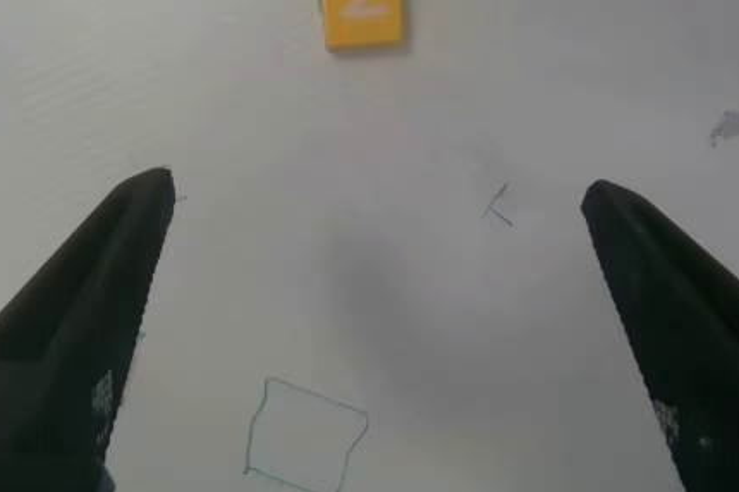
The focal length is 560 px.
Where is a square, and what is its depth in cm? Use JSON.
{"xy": [310, 429], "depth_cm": 25.5}
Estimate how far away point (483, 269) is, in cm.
24.1
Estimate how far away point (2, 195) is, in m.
0.235
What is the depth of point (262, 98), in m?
0.228
